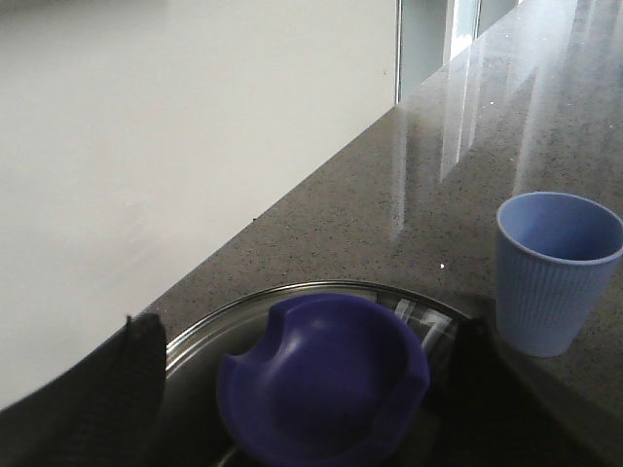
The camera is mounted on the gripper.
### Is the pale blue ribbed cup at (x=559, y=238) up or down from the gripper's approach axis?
Down.

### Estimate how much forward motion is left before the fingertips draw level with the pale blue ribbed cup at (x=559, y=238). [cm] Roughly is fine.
24 centimeters.

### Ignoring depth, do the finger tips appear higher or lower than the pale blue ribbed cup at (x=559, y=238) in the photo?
Lower.

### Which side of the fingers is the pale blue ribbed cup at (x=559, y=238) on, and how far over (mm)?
Right 190 millimeters.

